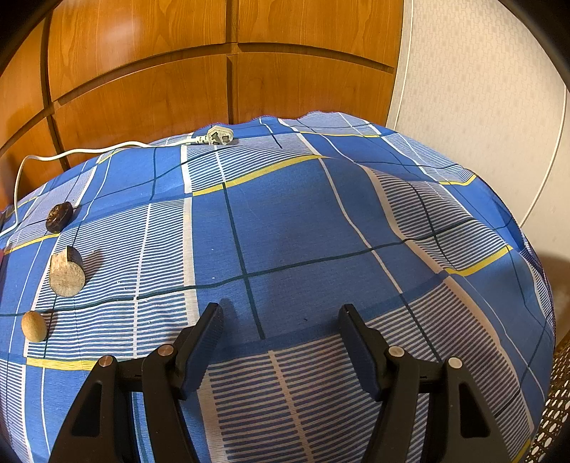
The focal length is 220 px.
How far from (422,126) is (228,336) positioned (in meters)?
0.556

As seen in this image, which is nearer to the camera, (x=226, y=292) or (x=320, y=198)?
(x=226, y=292)

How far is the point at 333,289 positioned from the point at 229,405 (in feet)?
0.300

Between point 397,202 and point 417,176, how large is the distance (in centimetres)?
13.6

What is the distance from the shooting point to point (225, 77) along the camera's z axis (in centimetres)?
29.7

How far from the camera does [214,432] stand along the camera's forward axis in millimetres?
73

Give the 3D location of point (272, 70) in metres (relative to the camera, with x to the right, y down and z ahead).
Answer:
(-0.015, -0.333, 0.310)

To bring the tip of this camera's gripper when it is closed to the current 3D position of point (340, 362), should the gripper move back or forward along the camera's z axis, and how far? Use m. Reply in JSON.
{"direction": "back", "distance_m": 0.027}

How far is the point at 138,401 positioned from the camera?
0.251ft

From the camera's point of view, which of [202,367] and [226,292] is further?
[226,292]

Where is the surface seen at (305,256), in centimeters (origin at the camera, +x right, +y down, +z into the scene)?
(1.8, 0.6, 15.2)

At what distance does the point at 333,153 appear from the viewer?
0.281 metres

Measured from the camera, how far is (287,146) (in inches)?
11.28

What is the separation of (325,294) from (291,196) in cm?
9.7

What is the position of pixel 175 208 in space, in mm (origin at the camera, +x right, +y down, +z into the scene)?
(-97, -37, 184)

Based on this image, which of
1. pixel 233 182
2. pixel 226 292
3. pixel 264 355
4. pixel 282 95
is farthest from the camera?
pixel 282 95

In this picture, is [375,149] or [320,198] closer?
[320,198]

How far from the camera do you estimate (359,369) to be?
77 millimetres

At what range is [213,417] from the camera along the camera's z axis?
7.8cm

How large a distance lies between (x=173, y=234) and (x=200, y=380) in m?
0.122

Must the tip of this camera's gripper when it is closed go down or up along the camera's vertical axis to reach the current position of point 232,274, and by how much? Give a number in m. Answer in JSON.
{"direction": "up", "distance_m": 0.020}

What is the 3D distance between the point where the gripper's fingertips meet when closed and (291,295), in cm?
1.0

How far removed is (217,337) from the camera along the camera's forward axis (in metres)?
0.100

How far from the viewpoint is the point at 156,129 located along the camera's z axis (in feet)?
1.049

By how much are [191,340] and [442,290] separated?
0.523 feet

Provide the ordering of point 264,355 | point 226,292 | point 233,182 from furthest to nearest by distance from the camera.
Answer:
point 233,182 > point 226,292 > point 264,355

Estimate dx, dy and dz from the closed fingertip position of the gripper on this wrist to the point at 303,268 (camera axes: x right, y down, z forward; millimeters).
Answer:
(14, -23, 15)
